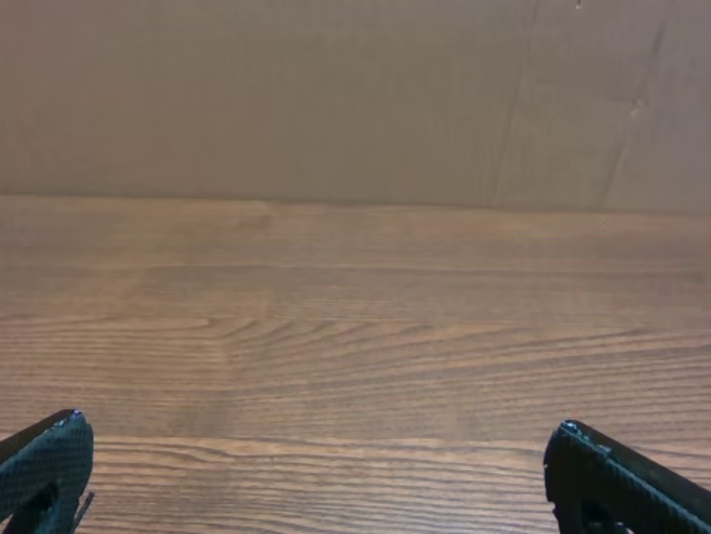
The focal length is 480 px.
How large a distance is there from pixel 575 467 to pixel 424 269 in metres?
0.404

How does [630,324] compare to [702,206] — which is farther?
[702,206]

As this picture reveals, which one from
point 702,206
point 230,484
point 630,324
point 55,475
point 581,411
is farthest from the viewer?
point 702,206

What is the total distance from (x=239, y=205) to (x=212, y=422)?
0.348 meters

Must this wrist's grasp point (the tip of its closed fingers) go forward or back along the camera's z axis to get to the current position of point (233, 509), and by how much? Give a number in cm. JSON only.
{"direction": "forward", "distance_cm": 15.9}

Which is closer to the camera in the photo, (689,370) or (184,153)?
(689,370)

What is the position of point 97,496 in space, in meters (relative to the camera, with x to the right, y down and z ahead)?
(-0.141, 0.125, 0.251)

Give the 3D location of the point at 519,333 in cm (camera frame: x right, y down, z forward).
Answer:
(13.5, 5.5, 40.9)

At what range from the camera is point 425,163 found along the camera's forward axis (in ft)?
1.982

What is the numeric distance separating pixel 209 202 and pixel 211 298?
22.0cm

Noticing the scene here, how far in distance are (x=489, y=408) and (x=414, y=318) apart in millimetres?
108

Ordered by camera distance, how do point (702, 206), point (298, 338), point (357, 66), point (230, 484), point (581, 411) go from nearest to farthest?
point (230, 484) < point (581, 411) < point (298, 338) < point (357, 66) < point (702, 206)

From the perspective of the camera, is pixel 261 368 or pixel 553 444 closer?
pixel 553 444

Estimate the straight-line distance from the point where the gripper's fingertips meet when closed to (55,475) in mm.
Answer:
47

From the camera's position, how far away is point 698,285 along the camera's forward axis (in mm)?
496

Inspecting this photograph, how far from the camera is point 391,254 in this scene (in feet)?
1.685

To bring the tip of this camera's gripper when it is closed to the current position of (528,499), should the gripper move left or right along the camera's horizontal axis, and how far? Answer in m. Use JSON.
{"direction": "right", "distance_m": 0.104}

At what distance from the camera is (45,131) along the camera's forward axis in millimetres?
555

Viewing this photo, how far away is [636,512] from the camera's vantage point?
73 millimetres

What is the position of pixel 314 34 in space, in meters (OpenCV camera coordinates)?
(-0.045, -0.252, 0.519)

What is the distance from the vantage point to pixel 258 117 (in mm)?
562

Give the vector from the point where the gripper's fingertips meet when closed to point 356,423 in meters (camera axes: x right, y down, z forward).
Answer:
(0.008, 0.067, 0.216)

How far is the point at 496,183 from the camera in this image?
623mm

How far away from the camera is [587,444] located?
0.085 metres

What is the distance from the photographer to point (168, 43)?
20.24 inches

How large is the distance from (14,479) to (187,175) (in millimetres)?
569

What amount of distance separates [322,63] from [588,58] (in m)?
0.297
